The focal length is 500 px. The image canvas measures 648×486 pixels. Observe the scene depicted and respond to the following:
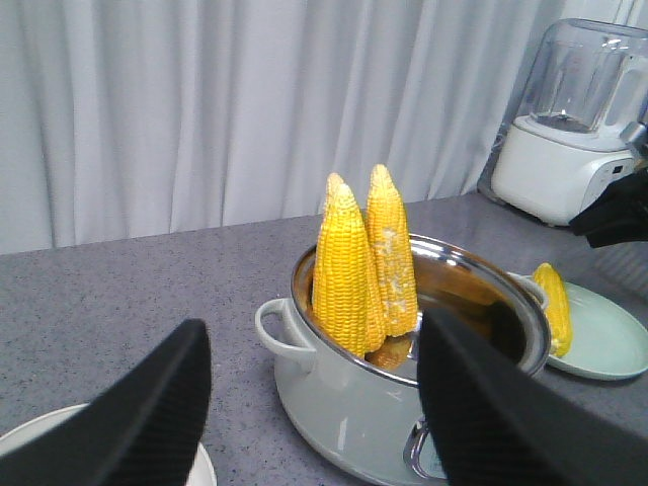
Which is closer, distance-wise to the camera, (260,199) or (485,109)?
(260,199)

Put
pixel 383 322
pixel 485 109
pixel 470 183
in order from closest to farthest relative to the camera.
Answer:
pixel 383 322, pixel 485 109, pixel 470 183

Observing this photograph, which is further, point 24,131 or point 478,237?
point 478,237

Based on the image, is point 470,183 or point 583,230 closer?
point 583,230

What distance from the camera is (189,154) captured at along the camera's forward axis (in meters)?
0.721

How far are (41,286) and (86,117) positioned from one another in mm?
218

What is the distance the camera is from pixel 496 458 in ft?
0.254

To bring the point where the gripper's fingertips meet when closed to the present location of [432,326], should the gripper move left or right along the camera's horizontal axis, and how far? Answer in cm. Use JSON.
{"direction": "right", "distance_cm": 2.6}

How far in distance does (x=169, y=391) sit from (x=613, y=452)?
2.69 inches

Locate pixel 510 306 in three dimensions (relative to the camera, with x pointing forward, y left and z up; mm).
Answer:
(502, -199, -83)

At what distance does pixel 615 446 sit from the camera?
66 millimetres

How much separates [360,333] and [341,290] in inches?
2.05

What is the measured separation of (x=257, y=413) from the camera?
0.495 m

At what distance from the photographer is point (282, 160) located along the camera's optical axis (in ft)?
2.664

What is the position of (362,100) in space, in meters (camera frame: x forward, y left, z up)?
(0.840, -0.086, 0.205)

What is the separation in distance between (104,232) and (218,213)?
0.173 metres

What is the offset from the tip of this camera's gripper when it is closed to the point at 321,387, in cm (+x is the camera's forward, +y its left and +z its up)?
(28.9, -0.8, -10.4)

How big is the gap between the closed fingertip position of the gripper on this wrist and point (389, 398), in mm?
282

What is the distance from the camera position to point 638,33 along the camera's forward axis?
902 millimetres

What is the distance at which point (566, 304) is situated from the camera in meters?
0.651

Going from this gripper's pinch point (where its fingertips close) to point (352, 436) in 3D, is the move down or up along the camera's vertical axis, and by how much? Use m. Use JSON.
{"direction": "down", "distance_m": 0.141}

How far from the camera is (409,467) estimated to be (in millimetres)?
393

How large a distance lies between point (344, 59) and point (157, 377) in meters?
0.757

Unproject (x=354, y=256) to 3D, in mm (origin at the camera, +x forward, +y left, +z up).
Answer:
(424, -37, -29)

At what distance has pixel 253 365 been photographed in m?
0.554

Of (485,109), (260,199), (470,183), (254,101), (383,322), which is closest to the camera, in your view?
(383,322)

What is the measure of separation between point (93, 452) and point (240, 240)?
2.401ft
